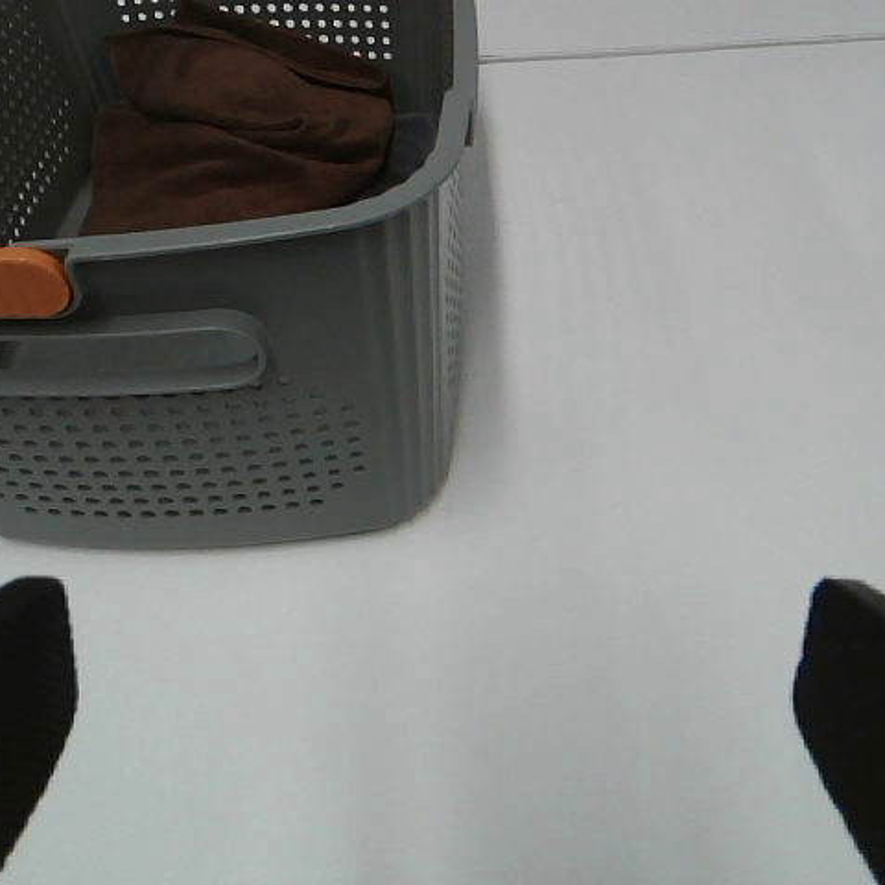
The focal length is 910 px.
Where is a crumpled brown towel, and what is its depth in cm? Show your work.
Pixel: (240, 120)
Endpoints: (96, 122), (389, 95)
Size in the image = √((389 − 96)² + (122 − 95)²) = 294 px
Real size ≈ 16.9 cm
Distance from the camera = focal length × real size / size in the image = 910 × 16.9 / 294 = 52.3 cm
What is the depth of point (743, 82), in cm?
58.2
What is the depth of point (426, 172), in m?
0.260
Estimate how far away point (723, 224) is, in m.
0.498
